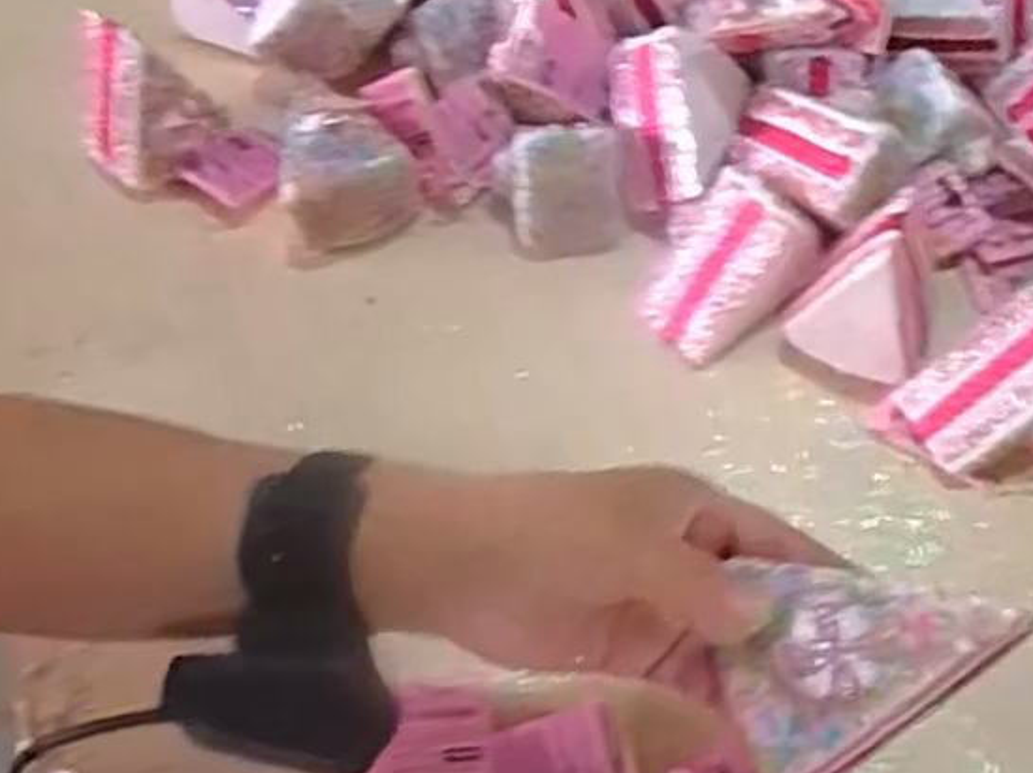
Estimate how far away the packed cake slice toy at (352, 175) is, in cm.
59.7
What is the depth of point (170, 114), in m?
0.573
